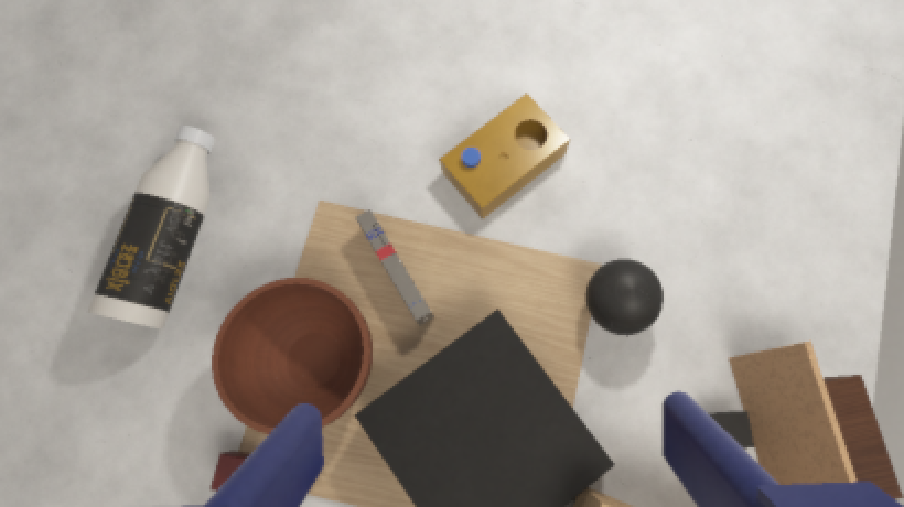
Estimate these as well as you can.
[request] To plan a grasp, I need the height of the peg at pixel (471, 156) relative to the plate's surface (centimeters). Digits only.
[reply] 0.7
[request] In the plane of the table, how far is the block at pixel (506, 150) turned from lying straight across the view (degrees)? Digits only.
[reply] 39
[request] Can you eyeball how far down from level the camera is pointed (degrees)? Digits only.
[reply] 75
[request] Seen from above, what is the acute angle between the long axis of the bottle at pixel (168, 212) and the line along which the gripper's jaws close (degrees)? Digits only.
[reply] 75
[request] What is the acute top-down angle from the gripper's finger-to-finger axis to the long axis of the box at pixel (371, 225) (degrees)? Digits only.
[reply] 60
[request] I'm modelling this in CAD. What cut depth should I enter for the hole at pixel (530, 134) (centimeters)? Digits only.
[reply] 2.1
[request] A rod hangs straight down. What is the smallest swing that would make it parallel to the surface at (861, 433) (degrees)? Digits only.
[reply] 90
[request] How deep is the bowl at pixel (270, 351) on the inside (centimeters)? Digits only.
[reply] 5.9
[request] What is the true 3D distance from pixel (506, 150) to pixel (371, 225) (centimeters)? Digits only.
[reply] 13.5
